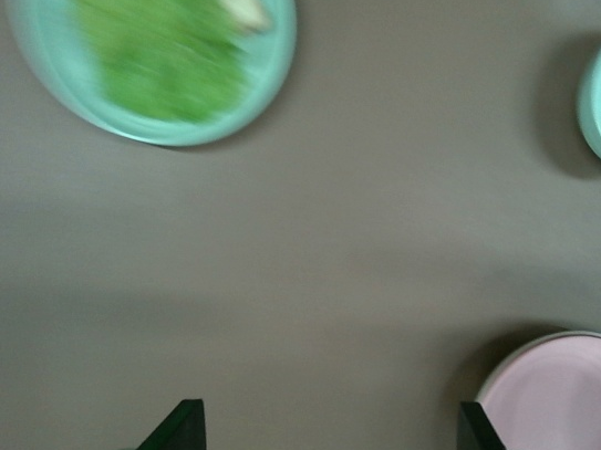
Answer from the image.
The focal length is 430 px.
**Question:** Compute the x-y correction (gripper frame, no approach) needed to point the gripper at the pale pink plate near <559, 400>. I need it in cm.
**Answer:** right 20.4 / down 9.0

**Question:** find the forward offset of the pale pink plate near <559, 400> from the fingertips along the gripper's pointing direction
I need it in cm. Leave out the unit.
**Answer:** 23.8

